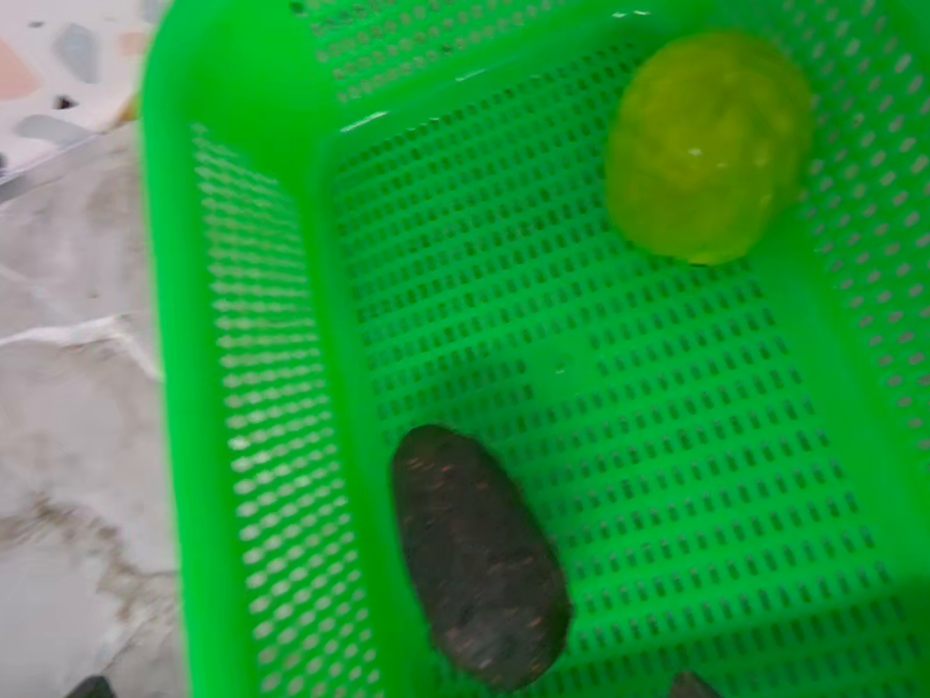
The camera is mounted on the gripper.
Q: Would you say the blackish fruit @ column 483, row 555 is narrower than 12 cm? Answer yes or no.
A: Yes.
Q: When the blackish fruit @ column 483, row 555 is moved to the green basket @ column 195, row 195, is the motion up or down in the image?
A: Up.
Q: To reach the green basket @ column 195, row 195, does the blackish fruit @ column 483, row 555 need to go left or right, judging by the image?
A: Left.
